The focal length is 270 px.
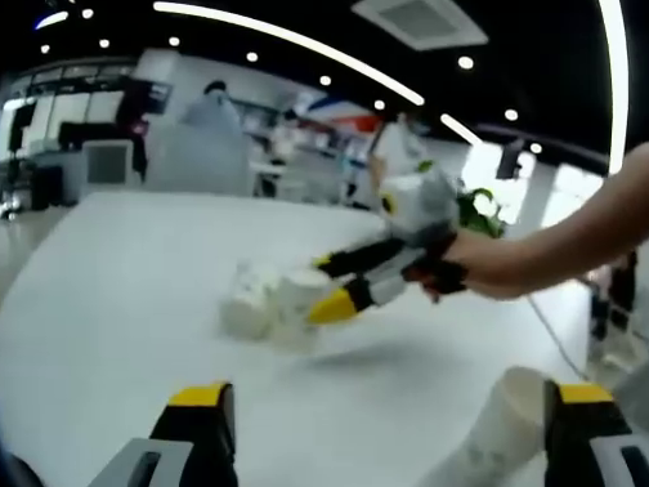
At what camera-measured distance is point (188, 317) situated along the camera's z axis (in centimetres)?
30.1

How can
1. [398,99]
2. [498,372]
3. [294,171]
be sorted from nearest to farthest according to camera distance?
[498,372] → [294,171] → [398,99]

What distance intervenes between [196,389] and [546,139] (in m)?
5.35

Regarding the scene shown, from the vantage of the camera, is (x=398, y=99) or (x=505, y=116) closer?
(x=505, y=116)

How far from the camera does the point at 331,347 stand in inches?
12.33

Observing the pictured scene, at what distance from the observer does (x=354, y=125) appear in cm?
557.7

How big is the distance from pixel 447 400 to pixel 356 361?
115 mm

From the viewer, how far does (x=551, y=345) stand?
0.38 metres

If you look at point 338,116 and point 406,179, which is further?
point 338,116

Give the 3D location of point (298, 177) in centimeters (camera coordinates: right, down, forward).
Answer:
(-28.2, -66.8, 272.7)

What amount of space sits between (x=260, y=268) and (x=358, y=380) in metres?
0.17

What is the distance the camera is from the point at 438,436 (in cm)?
19.3

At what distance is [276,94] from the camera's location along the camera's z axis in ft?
15.33

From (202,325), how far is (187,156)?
2.844ft

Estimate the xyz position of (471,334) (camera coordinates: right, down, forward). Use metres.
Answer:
(0.245, 0.153, 0.396)

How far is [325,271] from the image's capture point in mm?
330

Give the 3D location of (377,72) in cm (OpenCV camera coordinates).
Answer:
(68.6, -270.8, 367.2)

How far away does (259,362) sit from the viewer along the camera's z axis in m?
0.26

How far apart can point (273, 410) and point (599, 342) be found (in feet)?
10.57

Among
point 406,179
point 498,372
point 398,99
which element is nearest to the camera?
point 406,179

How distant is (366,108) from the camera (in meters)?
5.63

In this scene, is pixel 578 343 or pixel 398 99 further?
pixel 398 99

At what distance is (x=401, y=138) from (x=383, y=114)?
462.2 centimetres
